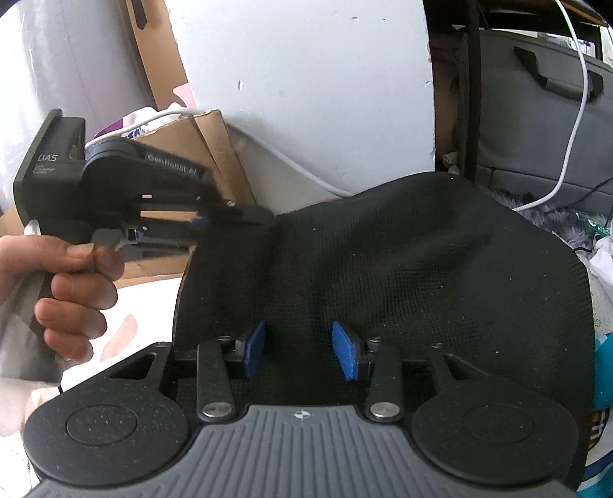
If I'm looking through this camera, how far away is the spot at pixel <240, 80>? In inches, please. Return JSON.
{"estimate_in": 9.0}
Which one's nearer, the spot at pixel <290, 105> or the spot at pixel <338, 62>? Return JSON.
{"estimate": "spot at pixel <338, 62>"}
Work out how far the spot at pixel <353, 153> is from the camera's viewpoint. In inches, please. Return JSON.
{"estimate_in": 10.7}
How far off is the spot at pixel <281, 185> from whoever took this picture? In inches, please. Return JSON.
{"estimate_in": 12.1}
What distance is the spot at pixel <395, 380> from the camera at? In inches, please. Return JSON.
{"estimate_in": 2.6}
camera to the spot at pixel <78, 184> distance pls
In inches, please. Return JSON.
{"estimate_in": 4.4}
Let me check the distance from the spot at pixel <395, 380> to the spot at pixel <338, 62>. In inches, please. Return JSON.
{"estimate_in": 10.1}
